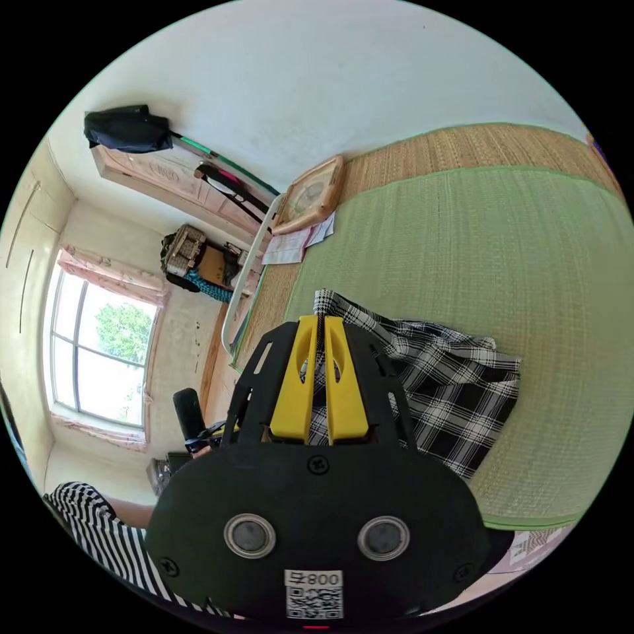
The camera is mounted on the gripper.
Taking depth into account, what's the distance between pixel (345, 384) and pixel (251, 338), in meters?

The distance is about 0.729 m.

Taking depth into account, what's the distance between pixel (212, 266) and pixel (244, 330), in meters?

The distance is about 1.531 m.

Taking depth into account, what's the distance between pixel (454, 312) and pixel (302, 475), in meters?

The distance is about 0.343 m.

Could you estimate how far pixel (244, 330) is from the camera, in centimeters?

Its depth is about 79.0 cm.

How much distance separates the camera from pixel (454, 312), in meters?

Pixel (454, 312) sits about 0.278 m away.

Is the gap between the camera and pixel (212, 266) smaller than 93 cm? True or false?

False.

